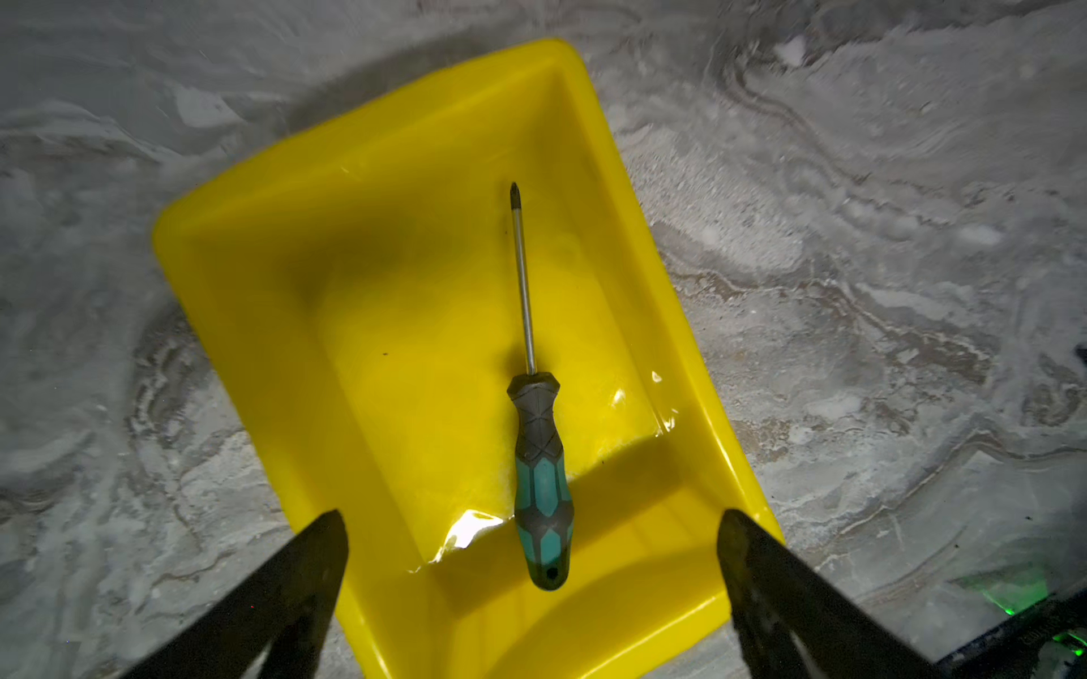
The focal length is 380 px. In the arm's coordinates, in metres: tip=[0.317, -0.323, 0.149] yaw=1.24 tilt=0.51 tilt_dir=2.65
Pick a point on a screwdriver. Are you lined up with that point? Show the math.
Screwdriver: at (541, 503)
Where the gripper would land: (513, 425)
Gap right in the image ≈ 0.013 m
Gap up in the image ≈ -0.031 m
Image right, in the arm's axes = (cos(yaw), sin(yaw)) = (cos(1.24), sin(1.24)) = (0.325, 0.946)
Image up, in the arm's axes = (-sin(yaw), cos(yaw)) = (-0.946, 0.325)
Move = gap right · image right + gap up · image up = 0.013 · (0.325, 0.946) + (-0.031) · (-0.946, 0.325) = (0.034, 0.002) m
New position = tip + move = (0.317, -0.323) + (0.034, 0.002) = (0.351, -0.321) m
Length of the move = √(0.034² + 0.002²) = 0.034 m
Lined up (within 0.02 m)? 0.034 ≥ 0.02, so no
